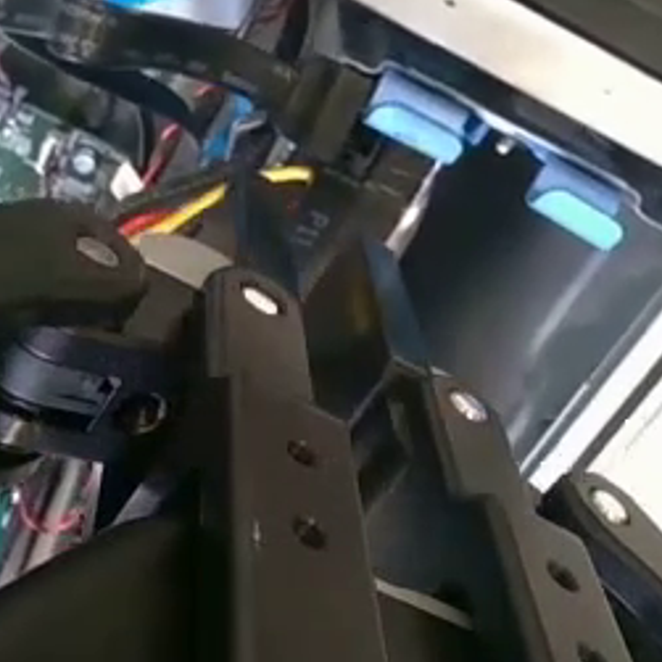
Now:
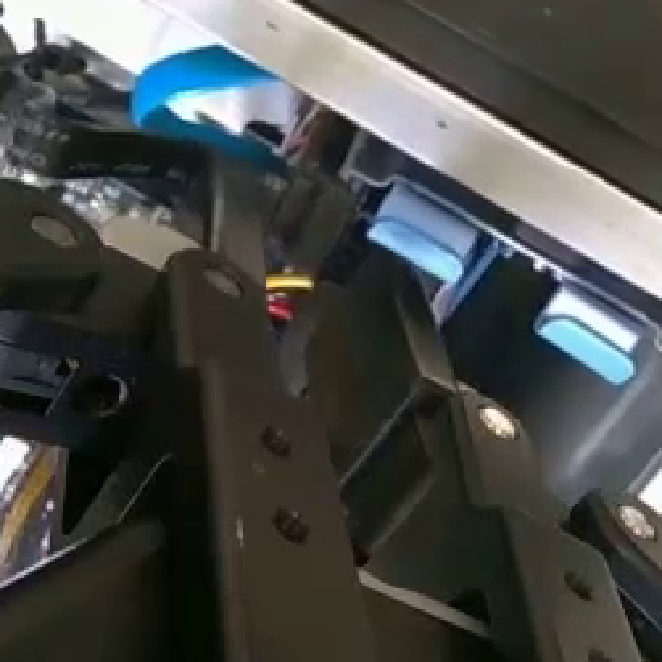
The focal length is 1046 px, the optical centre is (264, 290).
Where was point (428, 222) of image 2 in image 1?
[425, 104]
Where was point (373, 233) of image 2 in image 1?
[373, 118]
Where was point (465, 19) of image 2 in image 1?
out of view
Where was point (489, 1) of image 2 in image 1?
out of view
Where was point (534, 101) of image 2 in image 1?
out of view
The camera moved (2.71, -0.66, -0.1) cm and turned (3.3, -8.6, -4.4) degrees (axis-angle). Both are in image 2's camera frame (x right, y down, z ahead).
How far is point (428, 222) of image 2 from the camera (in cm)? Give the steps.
Same point in image 1: (425, 104)
Lens distortion: small
Corrected for the turn = (425, 104) rotated by (-3.3, 8.6, 4.4) degrees = (601, 179)
Shift in x = 601 - 428 = 173 px
Pixels from centre = 601 - 264 = 337 px
Depth = (focal length · move right - pixels from centre · move ahead) / shift = (1046 · 2.71 - 337 · (-0.1)) / 173 = (2834.66 - (-33.7)) / 173 = 2868.36 / 173 = 16.6 cm
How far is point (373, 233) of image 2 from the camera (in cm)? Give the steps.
Same point in image 1: (373, 118)
Lens distortion: small
Corrected for the turn = (373, 118) rotated by (-3.3, 8.6, 4.4) degrees = (545, 191)
Shift in x = 545 - 373 = 172 px
Pixels from centre = 545 - 264 = 281 px
Depth = (focal length · move right - pixels from centre · move ahead) / shift = (1046 · 2.71 - 281 · (-0.1)) / 172 = (2834.66 - (-28.1)) / 172 = 2862.76 / 172 = 16.6 cm
